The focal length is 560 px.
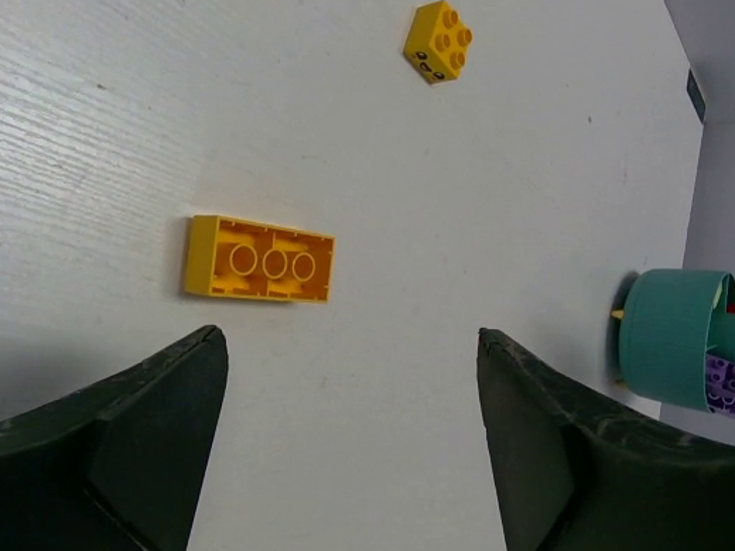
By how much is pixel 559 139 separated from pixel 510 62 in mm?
96

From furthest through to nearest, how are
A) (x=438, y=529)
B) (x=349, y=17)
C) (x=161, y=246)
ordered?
(x=438, y=529)
(x=349, y=17)
(x=161, y=246)

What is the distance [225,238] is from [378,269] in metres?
0.109

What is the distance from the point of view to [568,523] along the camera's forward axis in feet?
0.261

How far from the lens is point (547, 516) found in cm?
8.8

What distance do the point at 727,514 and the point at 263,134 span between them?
0.236 metres

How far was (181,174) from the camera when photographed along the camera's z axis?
0.744 feet

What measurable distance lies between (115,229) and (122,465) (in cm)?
14.1

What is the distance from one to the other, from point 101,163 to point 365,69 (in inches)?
5.97

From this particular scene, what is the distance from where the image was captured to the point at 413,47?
0.315 meters

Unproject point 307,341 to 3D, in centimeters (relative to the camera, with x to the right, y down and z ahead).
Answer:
(-3.1, 3.3, 28.3)

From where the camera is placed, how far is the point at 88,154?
200mm

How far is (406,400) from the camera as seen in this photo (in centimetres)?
34.6

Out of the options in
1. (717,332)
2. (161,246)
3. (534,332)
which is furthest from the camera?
(717,332)

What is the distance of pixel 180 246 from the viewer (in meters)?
0.229

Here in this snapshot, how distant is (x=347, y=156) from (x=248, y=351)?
113mm

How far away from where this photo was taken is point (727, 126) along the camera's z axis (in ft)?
2.792

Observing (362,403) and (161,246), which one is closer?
(161,246)

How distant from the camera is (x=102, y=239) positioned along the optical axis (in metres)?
0.206

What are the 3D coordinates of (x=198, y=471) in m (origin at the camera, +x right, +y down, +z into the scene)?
(-0.039, 0.045, 0.126)

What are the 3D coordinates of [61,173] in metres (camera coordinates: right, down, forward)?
(-0.107, -0.036, 0.194)

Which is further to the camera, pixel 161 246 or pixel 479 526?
pixel 479 526

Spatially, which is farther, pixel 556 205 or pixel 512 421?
pixel 556 205
